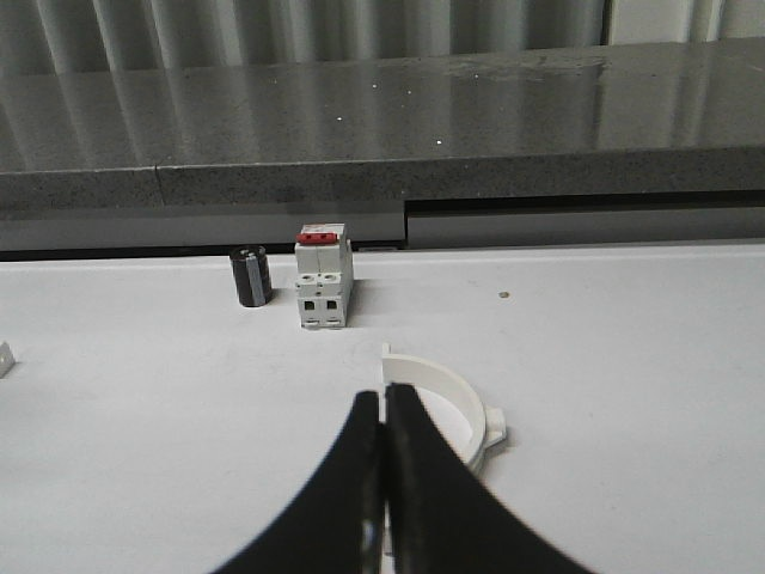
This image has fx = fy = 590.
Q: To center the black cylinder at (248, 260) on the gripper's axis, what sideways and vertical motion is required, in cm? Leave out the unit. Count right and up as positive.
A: [-11.3, -8.9]
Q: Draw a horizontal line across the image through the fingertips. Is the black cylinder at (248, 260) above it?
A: yes
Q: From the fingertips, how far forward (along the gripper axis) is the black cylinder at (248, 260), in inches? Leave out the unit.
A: 14.2
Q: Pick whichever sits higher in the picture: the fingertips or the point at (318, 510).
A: the fingertips
